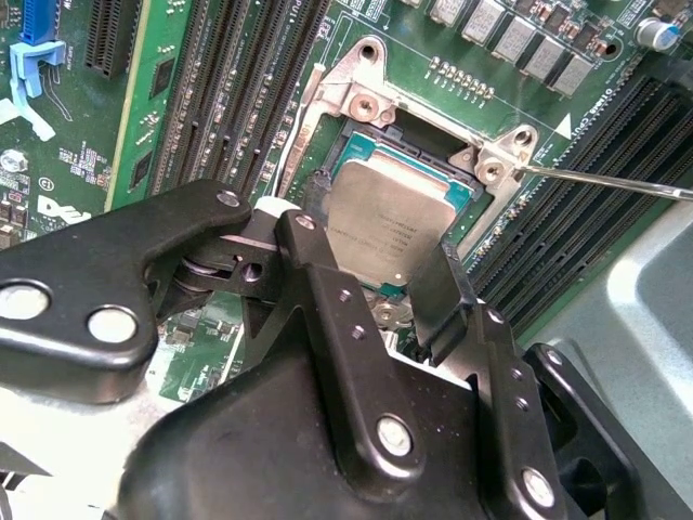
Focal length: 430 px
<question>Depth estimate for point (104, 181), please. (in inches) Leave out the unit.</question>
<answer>5.9</answer>
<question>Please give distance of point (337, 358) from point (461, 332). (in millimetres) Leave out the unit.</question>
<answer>57</answer>
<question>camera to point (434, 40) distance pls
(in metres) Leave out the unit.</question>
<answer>0.122</answer>
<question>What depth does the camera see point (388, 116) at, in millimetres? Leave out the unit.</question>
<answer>131</answer>
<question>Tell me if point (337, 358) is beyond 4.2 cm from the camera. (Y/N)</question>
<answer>Y</answer>
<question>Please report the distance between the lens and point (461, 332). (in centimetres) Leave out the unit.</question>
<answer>11.6</answer>
